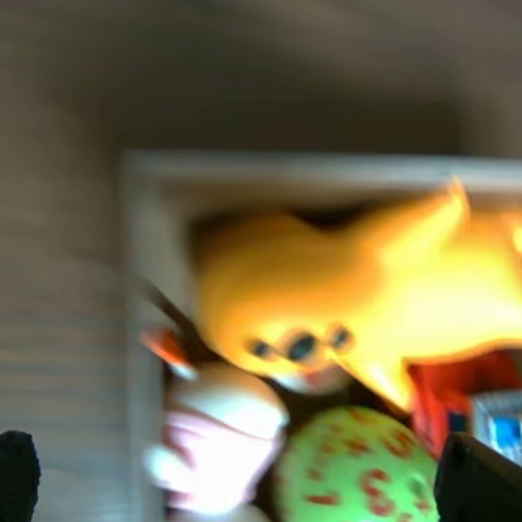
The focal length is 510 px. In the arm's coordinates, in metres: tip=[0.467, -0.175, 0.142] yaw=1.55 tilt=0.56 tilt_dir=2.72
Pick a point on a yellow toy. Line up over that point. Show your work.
Yellow toy: at (371, 296)
Going straight down, the gripper lands at: (155, 374)
Gap right in the picture: about 0.071 m
Gap up in the picture: about 0.033 m
Picture right, in the arm's axes = (cos(yaw), sin(yaw)) = (cos(1.55), sin(1.55)) = (0.021, 1.000)
Picture up, in the arm's axes = (-sin(yaw), cos(yaw)) = (-1.000, 0.021)
Move = gap right * picture right + gap up * picture up = 0.071 * (0.021, 1.000) + 0.033 * (-1.000, 0.021) = (-0.032, 0.072) m
Goal = tip + move = (0.467, -0.175) + (-0.032, 0.072) = (0.435, -0.103) m
Distance to move = sqrt((-0.032)^2 + 0.072^2) = 0.079 m
Lined up already (within 0.02 m)? 0.079 >= 0.02, so no
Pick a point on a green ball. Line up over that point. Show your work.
Green ball: at (357, 466)
Going straight down, the gripper lands at: (155, 374)
Gap right in the picture: about 0.074 m
Gap up in the picture: about -0.031 m
Picture right, in the arm's axes = (cos(yaw), sin(yaw)) = (cos(1.55), sin(1.55)) = (0.021, 1.000)
Picture up, in the arm's axes = (-sin(yaw), cos(yaw)) = (-1.000, 0.021)
Move = gap right * picture right + gap up * picture up = 0.074 * (0.021, 1.000) + (-0.031) * (-1.000, 0.021) = (0.033, 0.073) m
Goal = tip + move = (0.467, -0.175) + (0.033, 0.073) = (0.500, -0.102) m
Distance to move = sqrt(0.033^2 + 0.073^2) = 0.080 m
Lined up already (within 0.02 m)? 0.080 >= 0.02, so no
